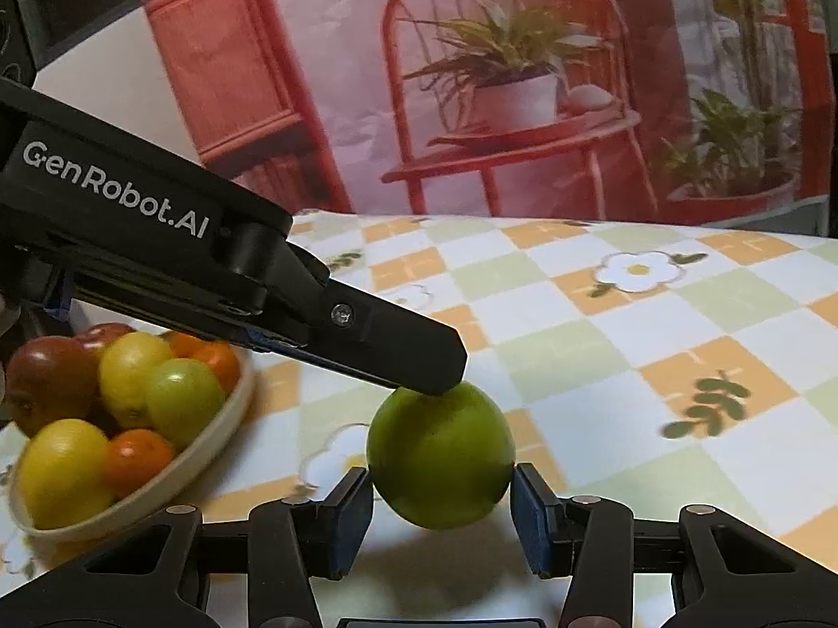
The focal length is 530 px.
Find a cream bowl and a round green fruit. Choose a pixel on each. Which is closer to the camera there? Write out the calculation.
Cream bowl: pixel (213, 446), depth ~ 23.9 cm
Round green fruit: pixel (441, 460), depth ~ 12.7 cm
Compare the depths: 12.7 < 23.9
Closer: round green fruit
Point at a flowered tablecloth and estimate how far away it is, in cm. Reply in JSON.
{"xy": [782, 369], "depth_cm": 20.1}
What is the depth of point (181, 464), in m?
0.218
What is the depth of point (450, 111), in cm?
76.9
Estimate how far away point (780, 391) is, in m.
0.190
